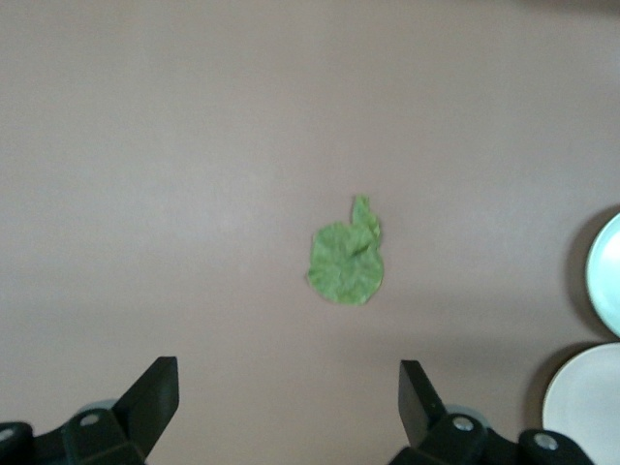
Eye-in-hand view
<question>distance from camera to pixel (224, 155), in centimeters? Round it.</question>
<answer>53</answer>
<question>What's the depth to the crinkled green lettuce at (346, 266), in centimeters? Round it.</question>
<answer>52</answer>
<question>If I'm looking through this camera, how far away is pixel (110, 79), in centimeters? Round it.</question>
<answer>53</answer>
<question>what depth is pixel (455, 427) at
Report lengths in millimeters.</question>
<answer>103</answer>
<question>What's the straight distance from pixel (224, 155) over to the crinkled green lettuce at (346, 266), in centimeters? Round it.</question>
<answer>23</answer>
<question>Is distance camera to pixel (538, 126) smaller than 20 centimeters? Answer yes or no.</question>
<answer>no</answer>
